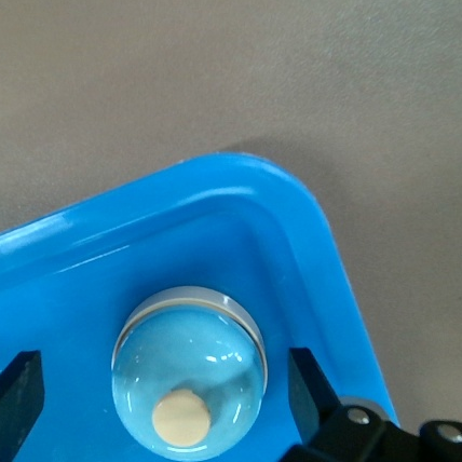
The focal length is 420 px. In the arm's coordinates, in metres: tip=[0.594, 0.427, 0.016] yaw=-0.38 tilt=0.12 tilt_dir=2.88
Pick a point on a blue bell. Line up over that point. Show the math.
Blue bell: at (188, 379)
Spot straight below the gripper: (165, 356)
Offset right in the image: about 0.012 m
Offset up in the image: about 0.000 m
Image right, in the arm's axes = (cos(yaw), sin(yaw)) = (cos(-0.38), sin(-0.38)) = (0.929, -0.371)
Image up, in the arm's axes = (-sin(yaw), cos(yaw)) = (0.371, 0.929)
Move = offset right * image right + offset up * image up = 0.012 * (0.929, -0.371) + 0.000 * (0.371, 0.929) = (0.011, -0.004) m
New position = tip + move = (0.594, 0.427) + (0.011, -0.004) = (0.605, 0.423) m
Length of the move = sqrt(0.011^2 + (-0.004)^2) = 0.012 m
Lined up before moving (within 0.02 m)? 0.012 < 0.02, so yes
